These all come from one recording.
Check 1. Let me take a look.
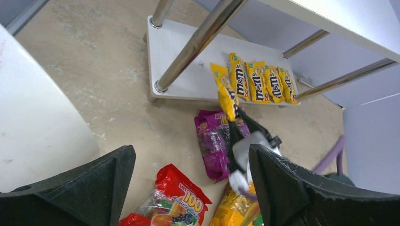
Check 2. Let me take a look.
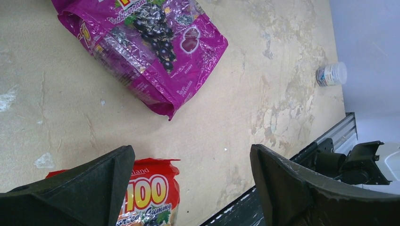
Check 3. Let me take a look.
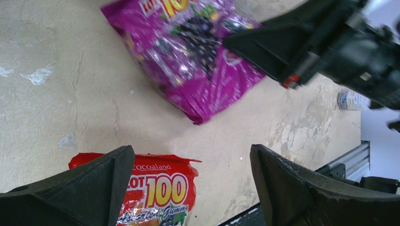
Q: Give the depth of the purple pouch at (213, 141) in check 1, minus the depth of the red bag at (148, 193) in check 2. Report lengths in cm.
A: 26.3
